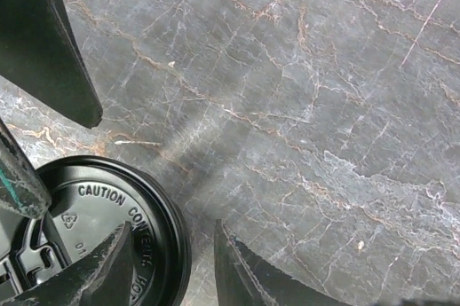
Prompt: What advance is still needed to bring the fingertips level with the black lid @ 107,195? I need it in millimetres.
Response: 15 millimetres

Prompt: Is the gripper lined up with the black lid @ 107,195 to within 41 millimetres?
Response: yes

